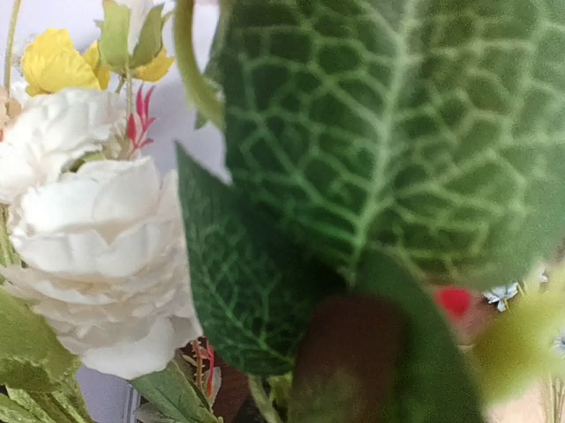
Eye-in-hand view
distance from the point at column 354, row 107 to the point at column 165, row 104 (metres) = 0.326
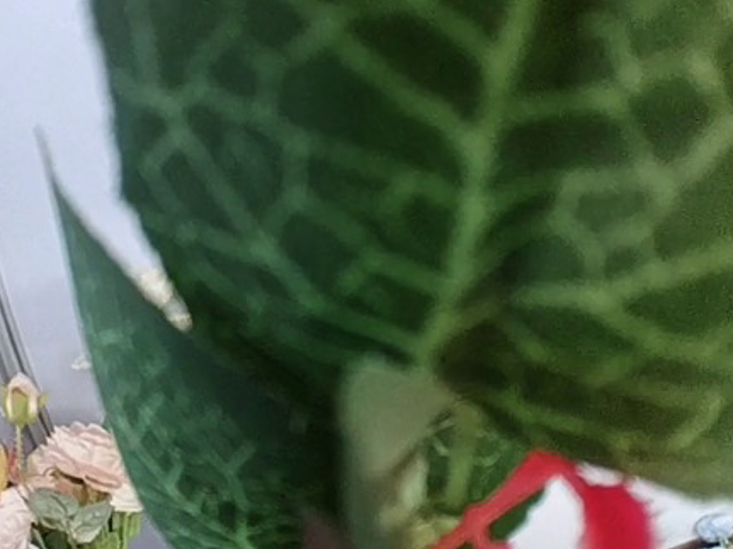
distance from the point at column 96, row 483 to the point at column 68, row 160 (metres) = 0.296
